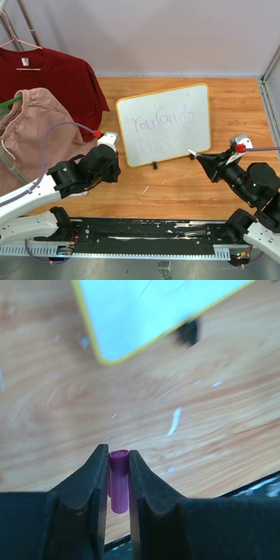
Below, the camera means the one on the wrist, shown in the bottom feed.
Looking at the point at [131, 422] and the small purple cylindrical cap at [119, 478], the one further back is the point at [131, 422].
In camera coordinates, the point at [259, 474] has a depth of 34.3cm.
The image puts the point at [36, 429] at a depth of 25.8cm.
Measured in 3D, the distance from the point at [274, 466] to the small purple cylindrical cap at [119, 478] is 28.3cm.
